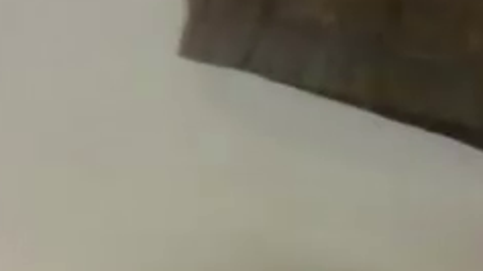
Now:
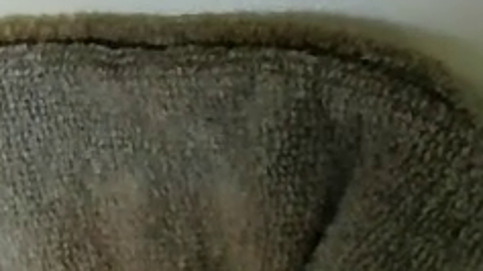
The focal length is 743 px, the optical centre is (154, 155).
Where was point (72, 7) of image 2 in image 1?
out of view
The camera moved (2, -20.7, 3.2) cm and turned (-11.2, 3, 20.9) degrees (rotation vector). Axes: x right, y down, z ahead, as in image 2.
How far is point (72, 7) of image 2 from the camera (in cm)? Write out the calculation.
Match in image 1: out of view, so can't triangulate
Depth: about 14.3 cm
